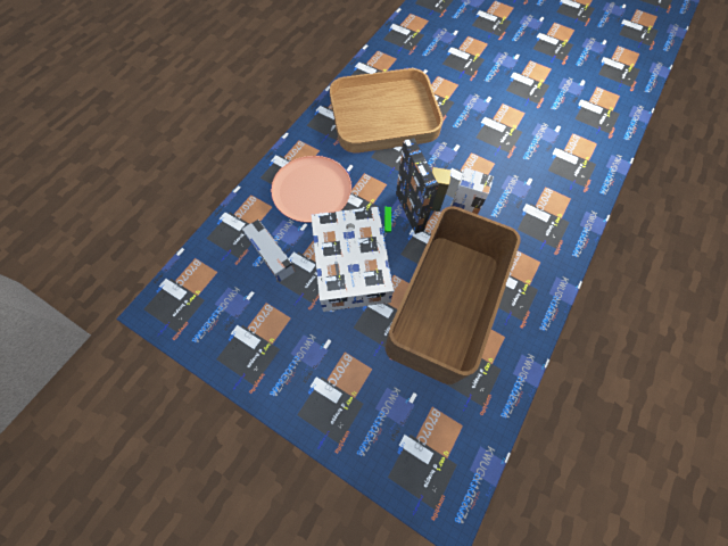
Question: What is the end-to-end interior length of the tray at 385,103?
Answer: 25.5 cm.

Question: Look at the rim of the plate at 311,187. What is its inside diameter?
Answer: 18.4 cm.

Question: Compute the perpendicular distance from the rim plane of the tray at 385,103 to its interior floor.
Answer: 3.0 cm.

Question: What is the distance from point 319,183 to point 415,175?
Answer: 27.1 cm.

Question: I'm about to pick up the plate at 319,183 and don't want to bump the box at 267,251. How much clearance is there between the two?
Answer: 5.5 cm.

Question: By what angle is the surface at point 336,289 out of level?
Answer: 0°.

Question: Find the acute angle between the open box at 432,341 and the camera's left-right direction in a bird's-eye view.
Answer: 65°.

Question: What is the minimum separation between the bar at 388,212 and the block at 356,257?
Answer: 1.4 cm.

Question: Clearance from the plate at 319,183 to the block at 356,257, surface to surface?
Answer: 1.5 cm.

